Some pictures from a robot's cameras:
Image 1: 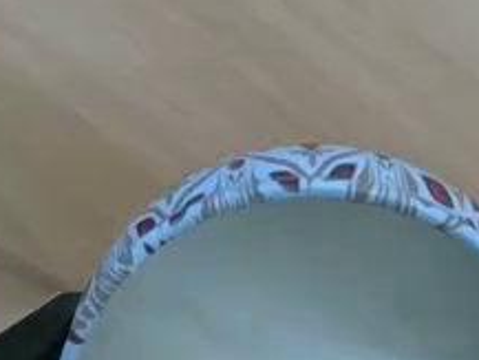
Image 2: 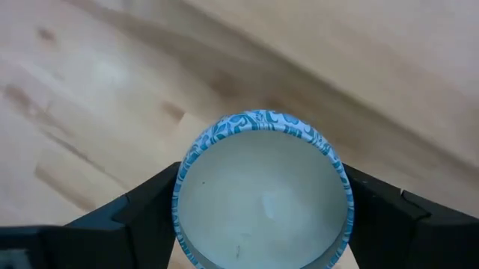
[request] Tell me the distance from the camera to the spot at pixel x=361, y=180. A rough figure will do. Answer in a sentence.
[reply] By my estimate, the spot at pixel x=361, y=180 is 8 centimeters from the camera.
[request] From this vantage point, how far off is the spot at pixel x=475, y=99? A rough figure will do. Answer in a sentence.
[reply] The depth of the spot at pixel x=475, y=99 is 15 centimeters.
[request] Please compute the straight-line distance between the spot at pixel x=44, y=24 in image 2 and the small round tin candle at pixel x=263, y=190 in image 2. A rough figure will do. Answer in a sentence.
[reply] Measured point to point, the spot at pixel x=44, y=24 in image 2 and the small round tin candle at pixel x=263, y=190 in image 2 are 26 centimeters apart.
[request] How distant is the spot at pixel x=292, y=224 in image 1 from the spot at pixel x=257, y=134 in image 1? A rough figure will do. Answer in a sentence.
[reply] The vector from the spot at pixel x=257, y=134 in image 1 to the spot at pixel x=292, y=224 in image 1 has a length of 5 centimeters.
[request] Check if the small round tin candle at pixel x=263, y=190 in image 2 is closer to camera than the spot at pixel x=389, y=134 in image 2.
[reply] Yes.
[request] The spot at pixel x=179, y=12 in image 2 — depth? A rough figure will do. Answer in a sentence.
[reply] By my estimate, the spot at pixel x=179, y=12 in image 2 is 19 centimeters from the camera.
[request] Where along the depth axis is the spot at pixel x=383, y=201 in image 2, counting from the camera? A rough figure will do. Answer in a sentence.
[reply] Along the camera's viewing axis, the spot at pixel x=383, y=201 in image 2 is 7 centimeters out.
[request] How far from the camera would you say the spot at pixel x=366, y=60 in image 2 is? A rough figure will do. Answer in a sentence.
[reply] The z-distance from the camera to the spot at pixel x=366, y=60 in image 2 is 17 centimeters.
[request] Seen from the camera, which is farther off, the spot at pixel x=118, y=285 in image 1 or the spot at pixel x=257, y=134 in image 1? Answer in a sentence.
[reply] Between the spot at pixel x=118, y=285 in image 1 and the spot at pixel x=257, y=134 in image 1, the one lying at greater depth is the spot at pixel x=257, y=134 in image 1.
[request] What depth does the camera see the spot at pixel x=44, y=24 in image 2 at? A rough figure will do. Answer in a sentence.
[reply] The estimated depth of the spot at pixel x=44, y=24 in image 2 from the camera is 22 centimeters.
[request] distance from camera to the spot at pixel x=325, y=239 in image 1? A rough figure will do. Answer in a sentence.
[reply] The distance between the lens and the spot at pixel x=325, y=239 in image 1 is 8 centimeters.
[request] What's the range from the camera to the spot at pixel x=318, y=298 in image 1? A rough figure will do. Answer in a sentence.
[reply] The depth of the spot at pixel x=318, y=298 in image 1 is 8 centimeters.
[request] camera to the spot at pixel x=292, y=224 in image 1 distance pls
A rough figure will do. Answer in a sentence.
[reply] Seen from the camera, the spot at pixel x=292, y=224 in image 1 lies at a depth of 8 centimeters.
